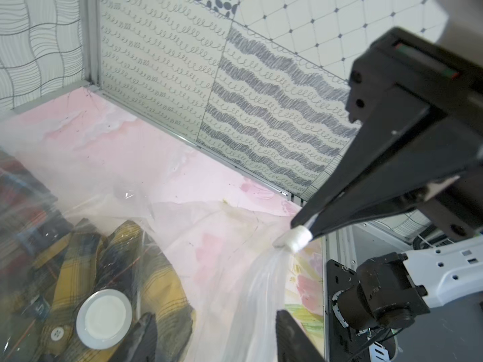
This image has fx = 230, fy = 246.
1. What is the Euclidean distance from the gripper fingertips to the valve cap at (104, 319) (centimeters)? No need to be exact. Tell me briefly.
Something like 18 cm.
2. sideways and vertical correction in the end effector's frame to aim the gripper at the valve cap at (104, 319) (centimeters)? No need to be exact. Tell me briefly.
It's 11 cm to the left and 12 cm down.
